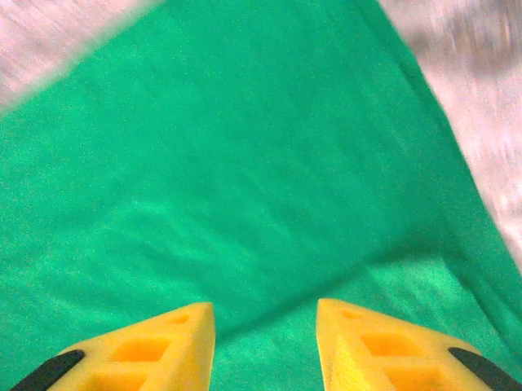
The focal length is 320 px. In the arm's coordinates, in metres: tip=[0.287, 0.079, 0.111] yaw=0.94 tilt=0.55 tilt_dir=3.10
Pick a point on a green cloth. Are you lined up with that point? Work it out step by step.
Green cloth: at (253, 158)
Where the gripper would land: (317, 258)
Gap right in the image ≈ -0.037 m
Gap up in the image ≈ 0.059 m
Image right, in the arm's axes = (cos(yaw), sin(yaw)) = (cos(0.94), sin(0.94)) = (0.590, 0.808)
Image up, in the arm's axes = (-sin(yaw), cos(yaw)) = (-0.808, 0.590)
Move = gap right × image right + gap up × image up = -0.037 × (0.590, 0.808) + 0.059 × (-0.808, 0.590) = (-0.070, 0.005) m
Goal = tip + move = (0.287, 0.079) + (-0.070, 0.005) = (0.217, 0.084) m
Length of the move = √((-0.070)² + 0.005²) = 0.070 m
Lined up (within 0.02 m)? 0.070 ≥ 0.02, so no
